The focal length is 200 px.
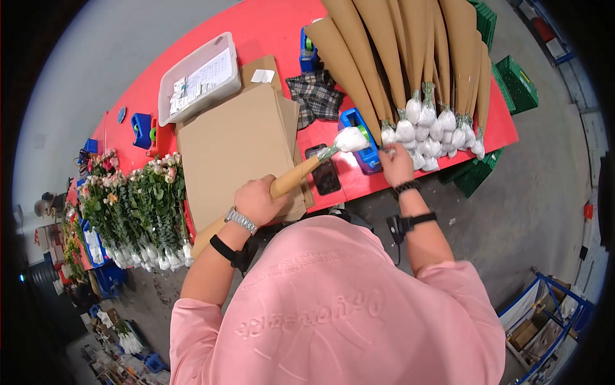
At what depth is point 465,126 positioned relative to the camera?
1.573ft

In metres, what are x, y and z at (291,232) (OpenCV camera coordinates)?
(-0.046, 0.065, 0.405)

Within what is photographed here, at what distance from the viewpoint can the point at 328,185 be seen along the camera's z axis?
2.148 feet

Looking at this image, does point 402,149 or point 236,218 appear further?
point 402,149

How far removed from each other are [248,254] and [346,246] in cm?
22.1

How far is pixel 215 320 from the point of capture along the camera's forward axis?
261 millimetres

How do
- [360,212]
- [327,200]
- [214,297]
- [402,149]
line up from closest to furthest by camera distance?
[214,297]
[402,149]
[327,200]
[360,212]

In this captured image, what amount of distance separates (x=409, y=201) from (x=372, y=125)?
0.842 ft

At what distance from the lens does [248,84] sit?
638 mm

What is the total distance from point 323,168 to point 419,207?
0.353 metres

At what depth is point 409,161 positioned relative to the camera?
421mm

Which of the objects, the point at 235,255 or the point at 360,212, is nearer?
the point at 235,255

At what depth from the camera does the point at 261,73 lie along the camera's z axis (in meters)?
0.627

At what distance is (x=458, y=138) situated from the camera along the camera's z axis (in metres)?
0.467

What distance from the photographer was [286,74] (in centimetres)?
64.4

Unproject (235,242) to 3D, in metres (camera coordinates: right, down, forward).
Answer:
(-0.150, 0.079, 0.356)

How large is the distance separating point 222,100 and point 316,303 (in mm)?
761

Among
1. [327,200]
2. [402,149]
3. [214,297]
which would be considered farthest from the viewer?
[327,200]

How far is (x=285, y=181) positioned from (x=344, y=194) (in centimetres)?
29.2

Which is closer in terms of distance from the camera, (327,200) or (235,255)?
(235,255)

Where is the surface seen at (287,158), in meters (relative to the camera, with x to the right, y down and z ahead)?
(-0.078, -0.126, 0.568)

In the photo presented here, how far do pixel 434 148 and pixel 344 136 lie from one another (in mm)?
336

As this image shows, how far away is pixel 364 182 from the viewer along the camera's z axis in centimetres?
65.4
